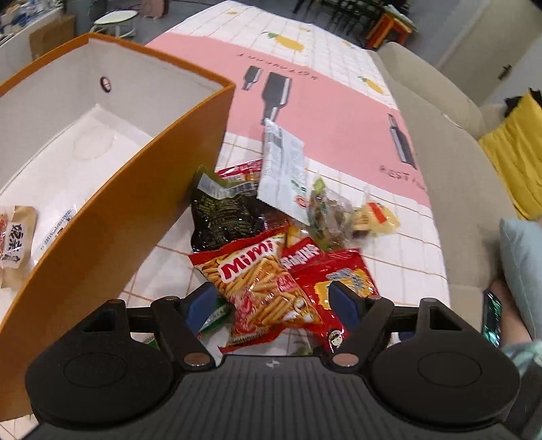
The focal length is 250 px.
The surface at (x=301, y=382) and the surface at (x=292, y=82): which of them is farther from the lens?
It would be the surface at (x=292, y=82).
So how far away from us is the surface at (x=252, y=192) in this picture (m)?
Its depth is about 0.233m.
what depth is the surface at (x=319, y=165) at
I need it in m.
Maybe 0.316m.
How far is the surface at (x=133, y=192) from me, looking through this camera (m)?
Roughly 0.122m.
